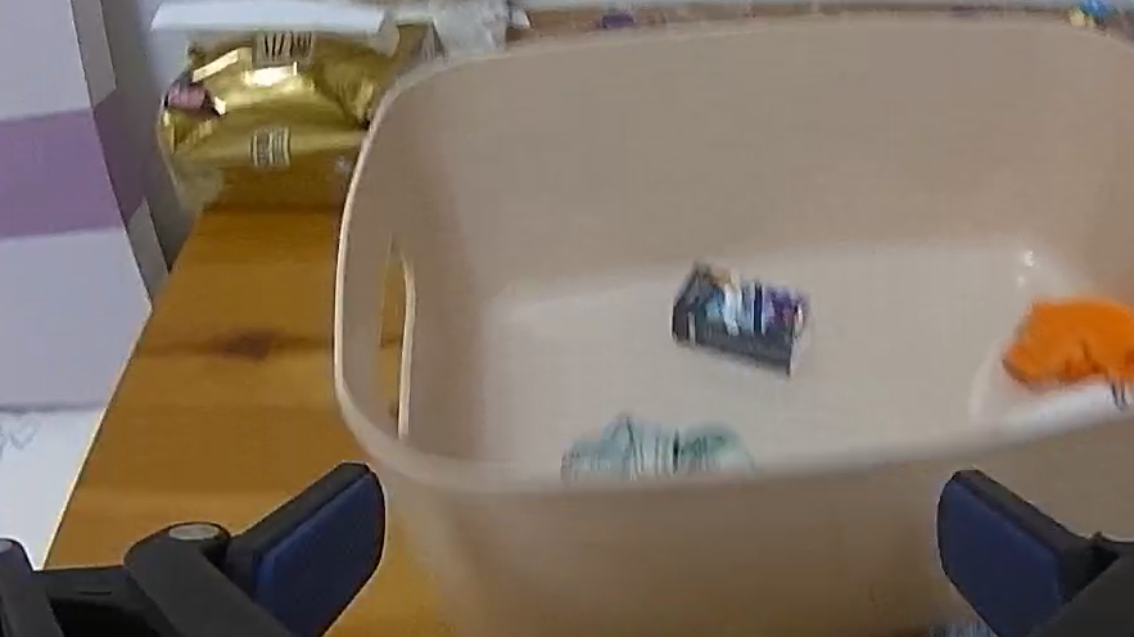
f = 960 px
Q: To set a sponge in the same half of the image as the glossy printed cardboard box @ (742, 317), should the robot put it in the left or right half?
A: Right.
Q: If the camera were level and pointing due north, would the glossy printed cardboard box @ (742, 317) be toward the east or west?
A: East.
